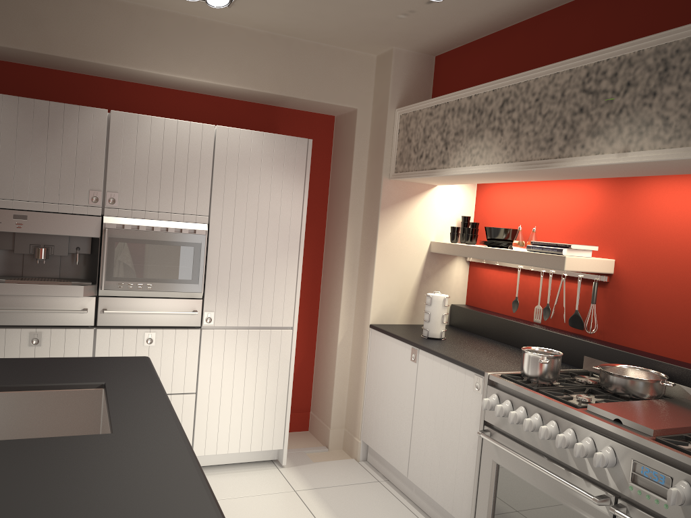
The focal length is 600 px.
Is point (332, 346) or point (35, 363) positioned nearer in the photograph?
point (35, 363)

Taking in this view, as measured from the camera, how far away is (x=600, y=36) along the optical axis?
300cm

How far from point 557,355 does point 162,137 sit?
258 centimetres

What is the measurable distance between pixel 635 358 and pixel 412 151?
189 centimetres

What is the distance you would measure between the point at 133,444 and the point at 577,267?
252 cm

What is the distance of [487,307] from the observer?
444 centimetres

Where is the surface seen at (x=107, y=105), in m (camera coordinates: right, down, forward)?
(-1.66, -1.04, 4.17)

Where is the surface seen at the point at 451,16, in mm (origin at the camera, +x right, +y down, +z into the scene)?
(629, -1424, 3564)

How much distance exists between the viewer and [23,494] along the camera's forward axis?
1.39 meters

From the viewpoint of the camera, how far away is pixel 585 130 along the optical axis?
269cm

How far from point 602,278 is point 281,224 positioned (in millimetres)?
2011

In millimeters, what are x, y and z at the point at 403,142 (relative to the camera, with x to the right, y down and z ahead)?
(409, -791, 4192)

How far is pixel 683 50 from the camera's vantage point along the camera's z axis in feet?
7.46

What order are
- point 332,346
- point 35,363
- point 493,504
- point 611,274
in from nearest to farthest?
point 35,363 → point 493,504 → point 611,274 → point 332,346

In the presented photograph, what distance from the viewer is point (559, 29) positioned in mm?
3263

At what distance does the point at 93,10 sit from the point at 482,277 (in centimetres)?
320

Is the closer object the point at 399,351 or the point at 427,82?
the point at 399,351

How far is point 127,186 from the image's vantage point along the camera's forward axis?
11.7 ft

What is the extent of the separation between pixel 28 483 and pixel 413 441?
2.65 meters

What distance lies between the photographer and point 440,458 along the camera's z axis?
3.46 meters

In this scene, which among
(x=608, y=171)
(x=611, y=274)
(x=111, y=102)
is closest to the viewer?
(x=608, y=171)

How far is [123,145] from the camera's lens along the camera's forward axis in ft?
11.6

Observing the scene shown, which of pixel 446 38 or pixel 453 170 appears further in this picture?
pixel 446 38
